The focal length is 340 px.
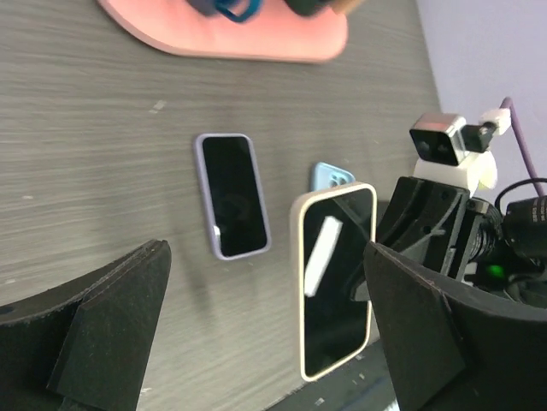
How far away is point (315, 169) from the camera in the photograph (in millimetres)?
496

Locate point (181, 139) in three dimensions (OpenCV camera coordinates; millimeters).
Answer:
(-108, -78, 389)

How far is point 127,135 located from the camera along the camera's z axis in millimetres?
354

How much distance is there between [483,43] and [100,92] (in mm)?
772

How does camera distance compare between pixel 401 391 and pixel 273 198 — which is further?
pixel 273 198

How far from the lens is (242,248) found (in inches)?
15.78

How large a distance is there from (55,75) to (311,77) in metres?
0.354

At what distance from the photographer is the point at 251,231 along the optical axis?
16.24 inches

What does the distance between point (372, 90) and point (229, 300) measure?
0.468m

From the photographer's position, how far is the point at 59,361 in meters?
0.071

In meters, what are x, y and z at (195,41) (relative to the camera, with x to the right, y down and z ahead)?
(-0.092, -0.192, 0.387)

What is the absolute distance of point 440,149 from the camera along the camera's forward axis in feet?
0.937

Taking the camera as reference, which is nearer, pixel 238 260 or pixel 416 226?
pixel 416 226

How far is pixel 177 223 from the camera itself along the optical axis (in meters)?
0.371

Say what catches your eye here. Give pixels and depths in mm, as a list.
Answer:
- phone (335,278): 249 mm

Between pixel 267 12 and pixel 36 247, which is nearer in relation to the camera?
pixel 36 247

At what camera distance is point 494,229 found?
1.021 ft

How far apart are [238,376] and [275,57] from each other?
414mm
